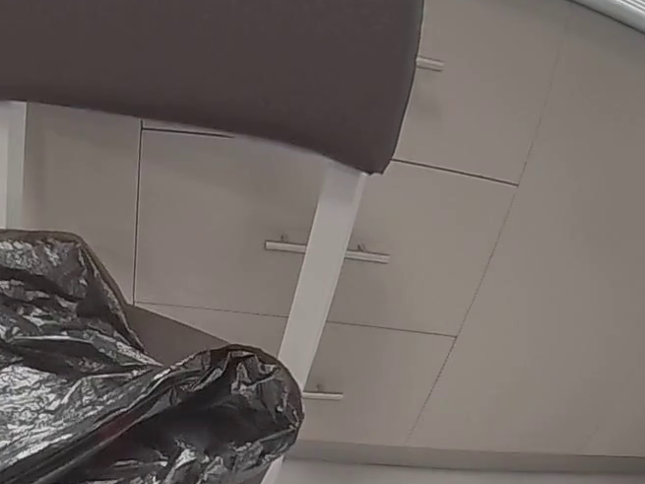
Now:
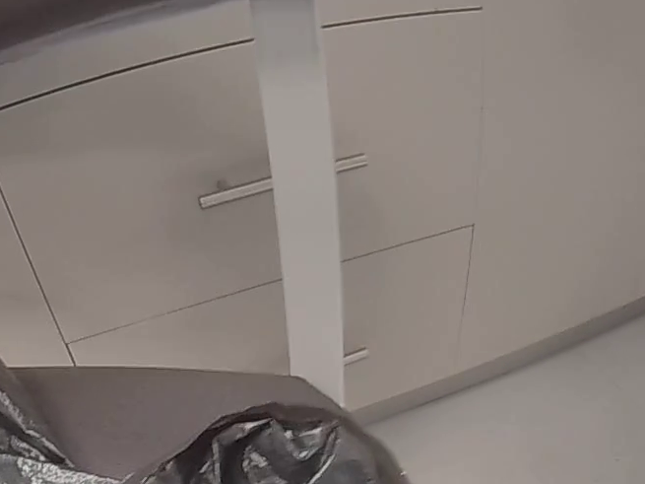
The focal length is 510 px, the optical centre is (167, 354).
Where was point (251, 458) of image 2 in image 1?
[240, 367]
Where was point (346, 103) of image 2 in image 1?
[389, 216]
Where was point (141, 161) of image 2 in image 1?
[236, 201]
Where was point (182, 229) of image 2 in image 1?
[244, 256]
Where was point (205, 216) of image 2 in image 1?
[263, 254]
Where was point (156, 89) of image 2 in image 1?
[265, 159]
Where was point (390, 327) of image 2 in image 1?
[365, 387]
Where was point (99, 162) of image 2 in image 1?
[209, 191]
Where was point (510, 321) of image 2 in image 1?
[463, 424]
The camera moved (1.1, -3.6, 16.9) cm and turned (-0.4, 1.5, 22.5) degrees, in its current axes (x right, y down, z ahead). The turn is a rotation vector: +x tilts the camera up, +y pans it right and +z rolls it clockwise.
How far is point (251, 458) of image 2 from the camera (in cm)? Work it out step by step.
In image 1: (240, 367)
Lens distortion: small
Corrected for the turn = (240, 367) rotated by (0.4, -1.5, -22.5) degrees = (225, 337)
Parallax in y = 337 - 458 = -121 px
Pixels from centre = 337 - 354 = -17 px
Depth = (focal length * move down - pixels from centre * move ahead) / parallax = (510 * (-3.6) - (-17) * 16.9) / (-121) = (-1836 - (-287.3)) / (-121) = -1548.7 / (-121) = 12.8 cm
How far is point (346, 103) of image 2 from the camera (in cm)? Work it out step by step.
In image 1: (389, 216)
Lens distortion: too large to triangulate
Depth by eye ≈ 39.3 cm
